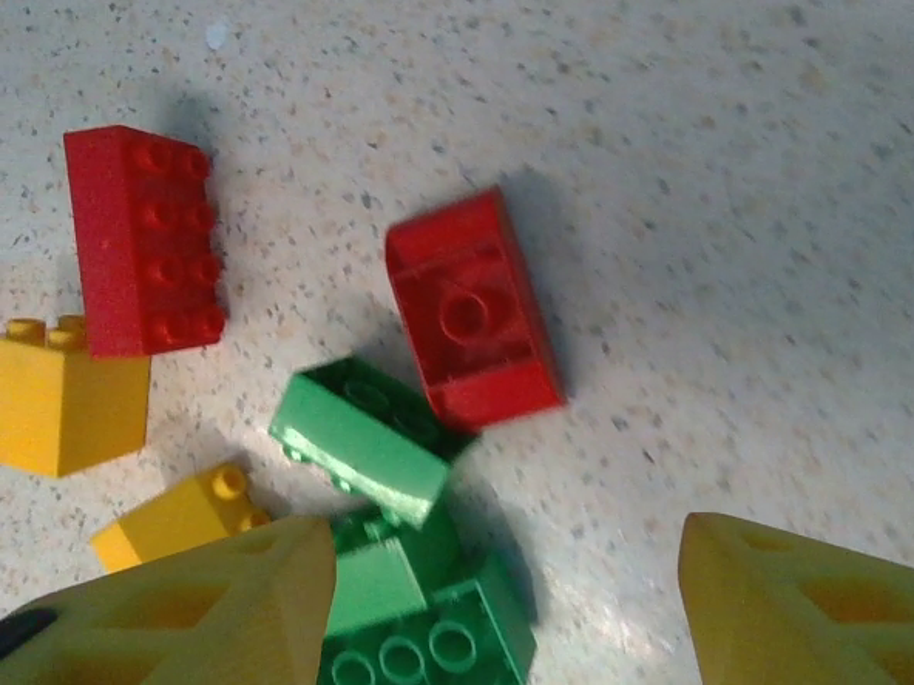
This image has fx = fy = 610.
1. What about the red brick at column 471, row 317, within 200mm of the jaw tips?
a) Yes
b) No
a)
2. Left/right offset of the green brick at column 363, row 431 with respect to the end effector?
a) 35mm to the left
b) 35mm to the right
a)
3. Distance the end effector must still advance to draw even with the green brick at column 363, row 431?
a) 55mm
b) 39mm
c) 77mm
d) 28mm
a)
